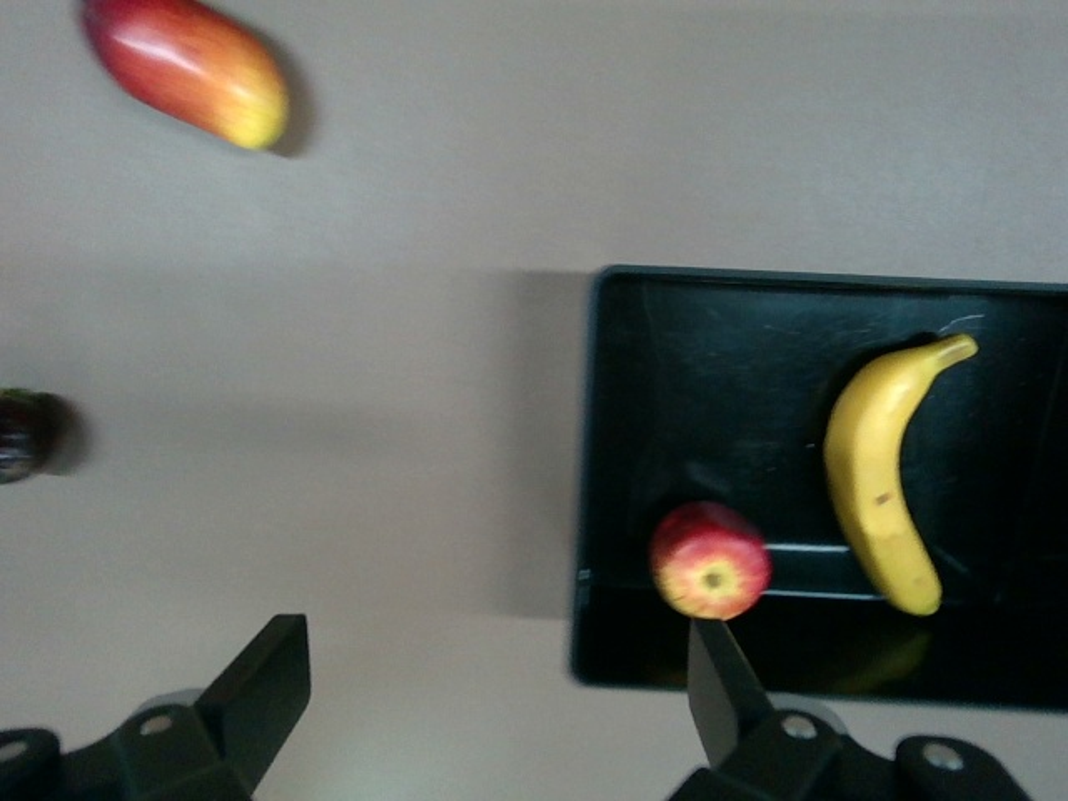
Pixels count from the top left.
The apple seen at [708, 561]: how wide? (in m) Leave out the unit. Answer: 0.075
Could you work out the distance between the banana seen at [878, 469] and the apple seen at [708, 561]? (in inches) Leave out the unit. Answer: 4.7
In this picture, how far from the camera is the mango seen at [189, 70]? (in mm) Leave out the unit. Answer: 346
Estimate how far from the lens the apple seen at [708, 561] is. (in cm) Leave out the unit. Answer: 39.2
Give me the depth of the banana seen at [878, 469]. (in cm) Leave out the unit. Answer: 39.8
